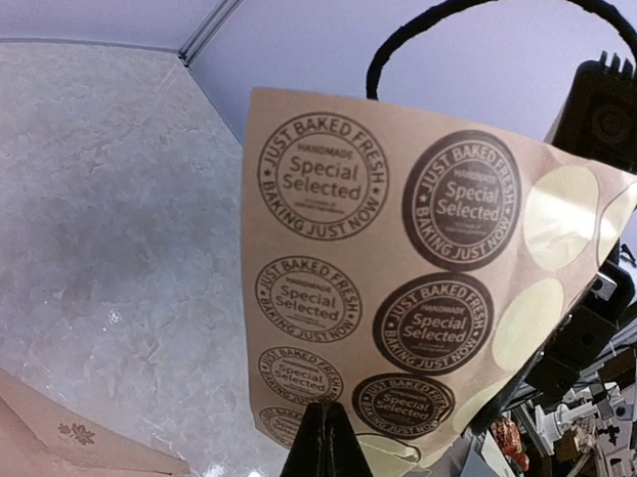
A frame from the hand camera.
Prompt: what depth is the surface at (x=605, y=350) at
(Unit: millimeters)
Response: about 525 mm

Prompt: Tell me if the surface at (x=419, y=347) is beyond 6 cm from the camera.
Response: yes

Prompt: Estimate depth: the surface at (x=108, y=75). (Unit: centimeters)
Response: about 47.0 cm

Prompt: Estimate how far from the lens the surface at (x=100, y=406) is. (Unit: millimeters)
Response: about 251 mm

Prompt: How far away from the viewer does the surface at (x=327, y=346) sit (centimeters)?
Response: about 8.1 cm

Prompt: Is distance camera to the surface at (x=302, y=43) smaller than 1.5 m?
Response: yes

